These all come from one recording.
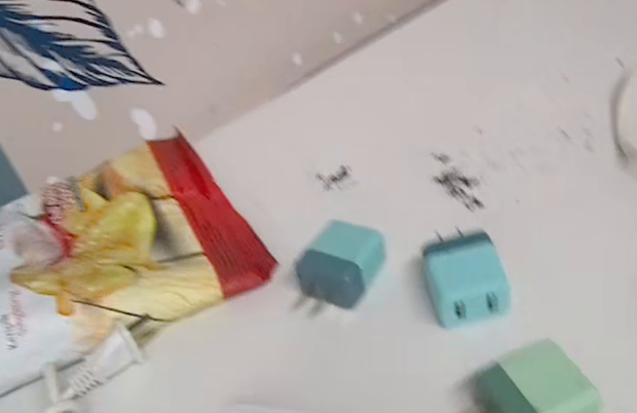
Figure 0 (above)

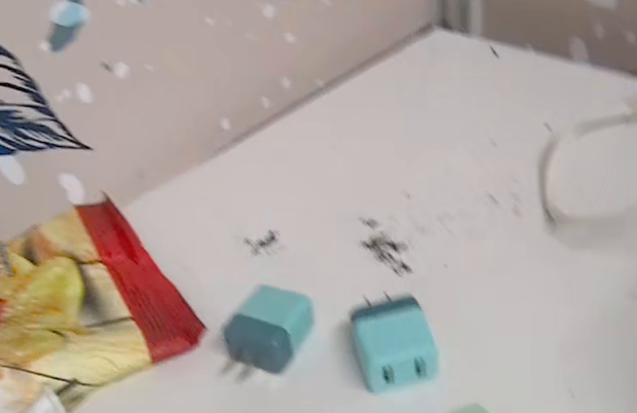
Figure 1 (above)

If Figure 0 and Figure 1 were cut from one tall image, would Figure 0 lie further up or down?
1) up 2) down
2)
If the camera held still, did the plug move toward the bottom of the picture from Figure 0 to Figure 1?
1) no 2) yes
2)
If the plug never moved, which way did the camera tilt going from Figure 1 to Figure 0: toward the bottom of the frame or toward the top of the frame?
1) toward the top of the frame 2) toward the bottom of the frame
2)
